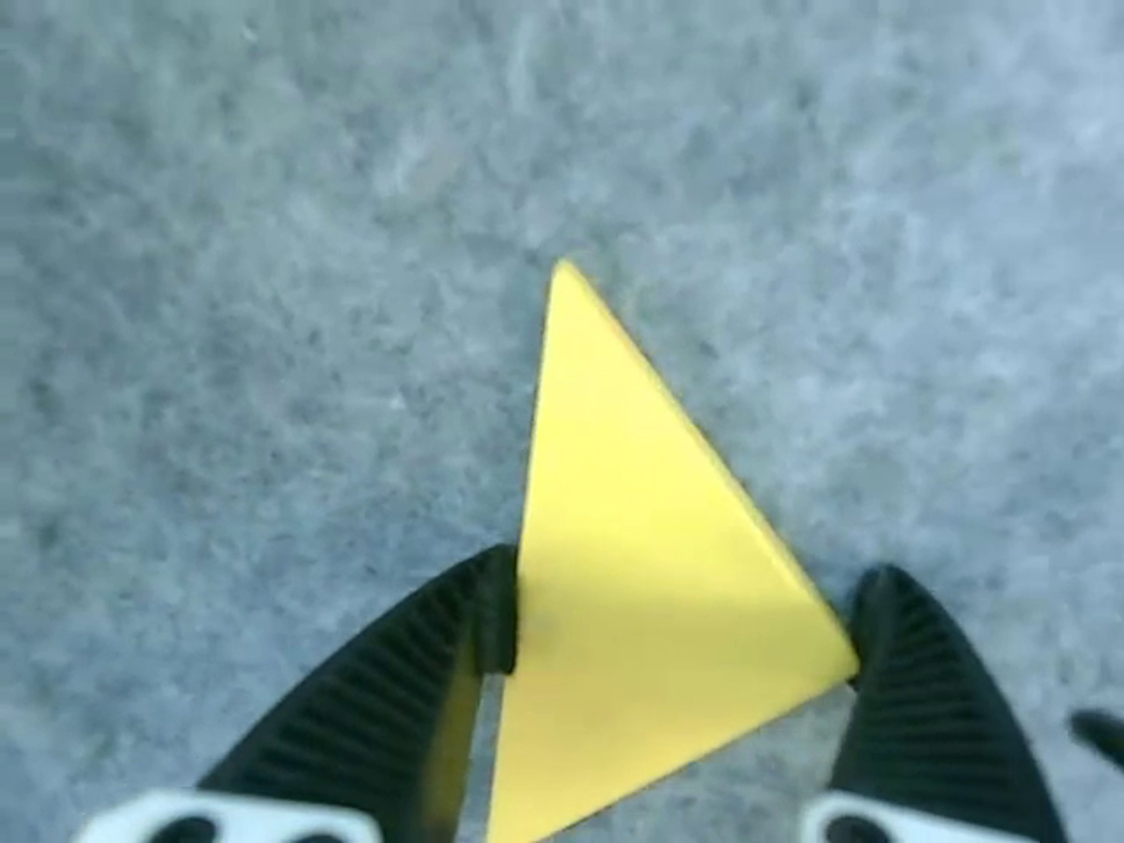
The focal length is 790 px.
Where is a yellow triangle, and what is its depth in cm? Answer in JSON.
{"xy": [677, 631], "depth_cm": 11.2}
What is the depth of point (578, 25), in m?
0.10
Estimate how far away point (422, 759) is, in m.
0.08
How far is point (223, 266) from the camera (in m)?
0.11
